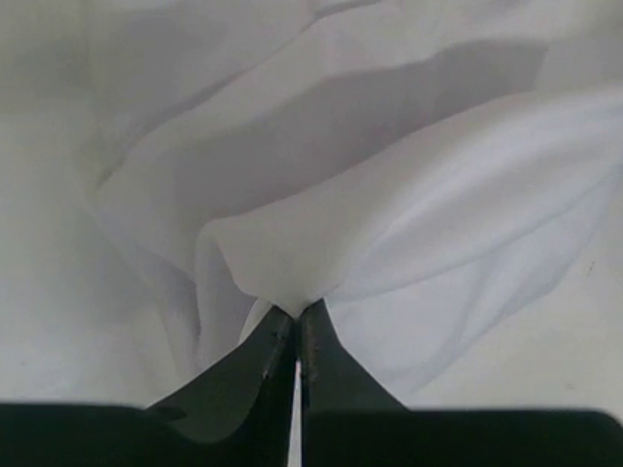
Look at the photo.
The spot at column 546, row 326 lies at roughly 392 millimetres from the camera.
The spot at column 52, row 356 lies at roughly 216 millimetres from the camera.
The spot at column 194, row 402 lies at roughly 80 millimetres from the camera.
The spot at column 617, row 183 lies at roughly 394 millimetres from the camera.
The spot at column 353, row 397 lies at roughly 81 millimetres from the camera.
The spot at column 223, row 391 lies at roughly 84 millimetres from the camera.
